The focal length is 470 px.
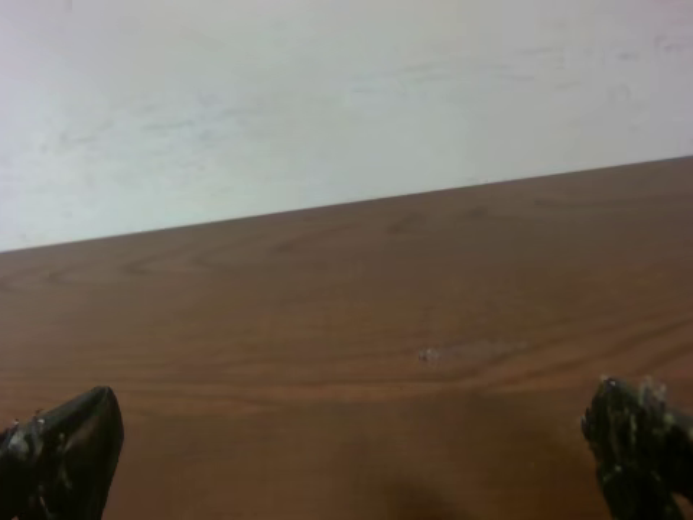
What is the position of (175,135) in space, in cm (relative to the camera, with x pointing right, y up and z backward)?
(-22.4, 16.4, -61.1)

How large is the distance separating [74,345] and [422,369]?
0.33 m

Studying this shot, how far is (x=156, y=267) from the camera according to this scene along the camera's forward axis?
55.3cm

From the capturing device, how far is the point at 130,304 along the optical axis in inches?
19.34

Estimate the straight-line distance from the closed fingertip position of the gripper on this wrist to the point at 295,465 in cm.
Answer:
21.7

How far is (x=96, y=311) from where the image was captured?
492 mm

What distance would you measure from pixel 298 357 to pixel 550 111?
429 mm

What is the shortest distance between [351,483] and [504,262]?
0.25m

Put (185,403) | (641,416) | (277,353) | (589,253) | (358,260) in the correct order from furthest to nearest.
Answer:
(358,260)
(589,253)
(277,353)
(185,403)
(641,416)

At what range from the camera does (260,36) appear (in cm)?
54.4

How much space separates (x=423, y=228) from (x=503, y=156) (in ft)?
0.56

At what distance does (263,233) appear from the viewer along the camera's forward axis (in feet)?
1.90

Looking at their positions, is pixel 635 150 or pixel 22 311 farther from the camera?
pixel 635 150

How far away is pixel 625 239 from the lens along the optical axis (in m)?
0.43

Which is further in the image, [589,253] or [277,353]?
[589,253]

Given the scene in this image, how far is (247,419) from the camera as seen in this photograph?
12.91 inches

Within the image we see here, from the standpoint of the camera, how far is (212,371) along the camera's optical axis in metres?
0.38

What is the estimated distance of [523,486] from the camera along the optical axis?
253 millimetres

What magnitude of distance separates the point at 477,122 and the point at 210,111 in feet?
1.10

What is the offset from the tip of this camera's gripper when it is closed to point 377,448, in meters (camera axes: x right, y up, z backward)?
(0.020, -0.082, -0.195)

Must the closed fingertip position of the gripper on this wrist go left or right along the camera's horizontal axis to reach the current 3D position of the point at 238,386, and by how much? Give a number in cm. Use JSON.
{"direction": "left", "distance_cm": 8.2}

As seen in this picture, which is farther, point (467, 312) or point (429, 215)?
point (429, 215)

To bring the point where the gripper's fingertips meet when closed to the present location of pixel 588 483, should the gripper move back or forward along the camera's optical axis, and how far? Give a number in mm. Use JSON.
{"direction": "forward", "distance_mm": 152}

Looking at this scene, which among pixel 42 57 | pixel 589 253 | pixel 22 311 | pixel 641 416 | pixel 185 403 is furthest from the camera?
pixel 42 57

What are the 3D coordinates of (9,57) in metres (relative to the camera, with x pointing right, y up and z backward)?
(-0.420, 0.253, -0.575)

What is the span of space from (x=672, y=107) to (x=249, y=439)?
0.59 m

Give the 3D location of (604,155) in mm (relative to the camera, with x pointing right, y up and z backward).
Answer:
(324, 132, -586)
